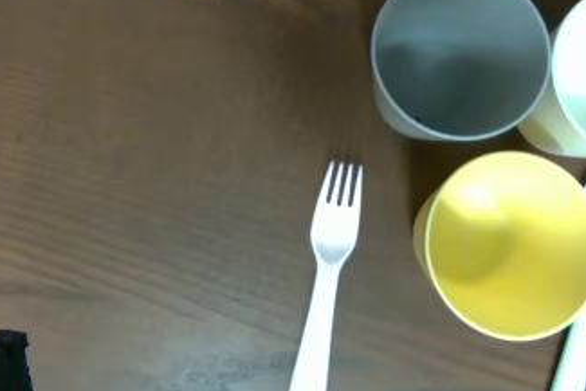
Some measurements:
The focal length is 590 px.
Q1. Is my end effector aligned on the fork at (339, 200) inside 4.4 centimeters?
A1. No

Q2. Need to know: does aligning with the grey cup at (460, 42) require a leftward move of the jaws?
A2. No

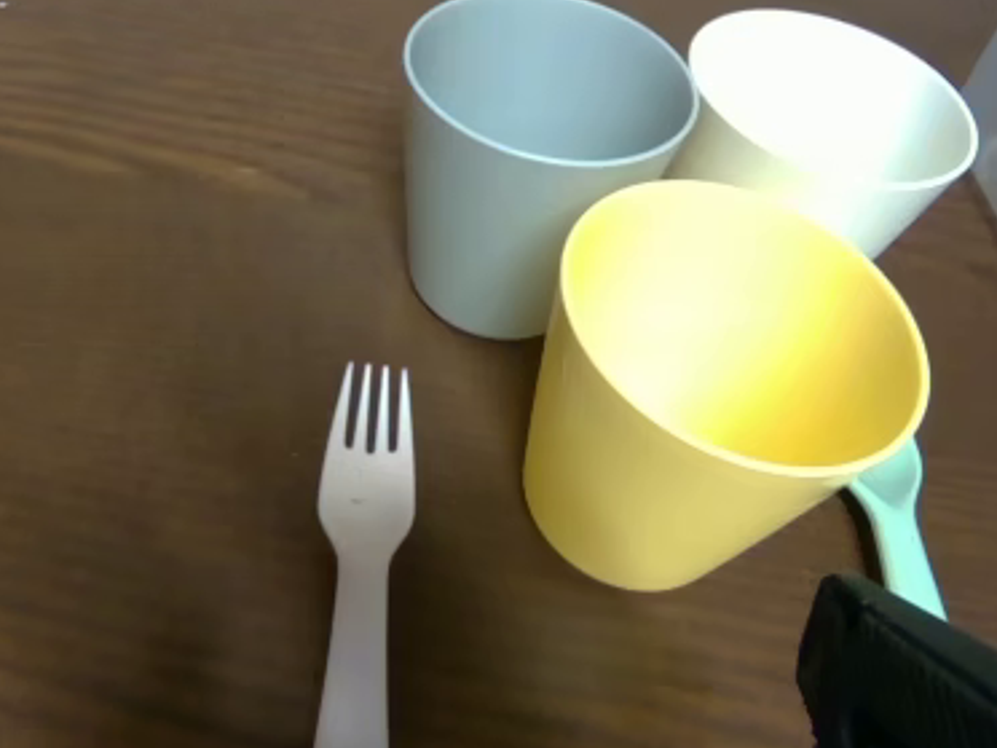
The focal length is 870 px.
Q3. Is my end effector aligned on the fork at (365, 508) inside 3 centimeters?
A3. No

